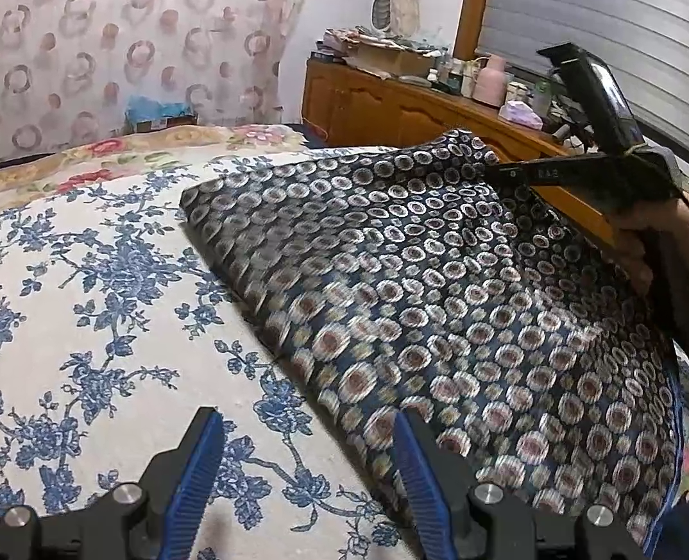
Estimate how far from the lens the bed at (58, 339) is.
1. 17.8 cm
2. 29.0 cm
1
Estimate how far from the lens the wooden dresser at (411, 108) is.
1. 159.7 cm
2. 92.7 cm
1
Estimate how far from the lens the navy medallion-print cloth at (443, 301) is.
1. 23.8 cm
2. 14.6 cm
1
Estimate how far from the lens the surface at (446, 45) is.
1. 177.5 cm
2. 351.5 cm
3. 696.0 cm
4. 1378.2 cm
1
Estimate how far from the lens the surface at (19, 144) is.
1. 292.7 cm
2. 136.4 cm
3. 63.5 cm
2
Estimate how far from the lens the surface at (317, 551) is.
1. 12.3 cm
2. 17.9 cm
1
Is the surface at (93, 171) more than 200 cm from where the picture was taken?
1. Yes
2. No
2
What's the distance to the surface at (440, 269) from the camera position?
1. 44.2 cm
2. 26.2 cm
2
